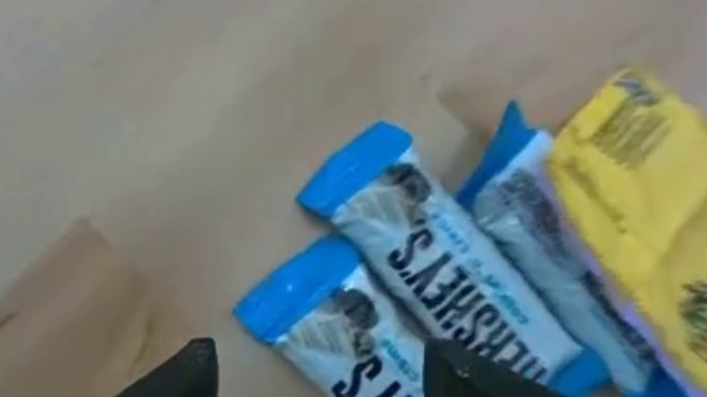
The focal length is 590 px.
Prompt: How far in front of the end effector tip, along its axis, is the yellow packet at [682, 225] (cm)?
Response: Approximately 5.7cm.

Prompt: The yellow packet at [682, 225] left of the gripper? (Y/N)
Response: N.

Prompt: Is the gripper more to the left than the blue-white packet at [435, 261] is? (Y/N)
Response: Y.

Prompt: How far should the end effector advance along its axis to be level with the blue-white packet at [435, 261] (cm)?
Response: Approximately 4.3cm.

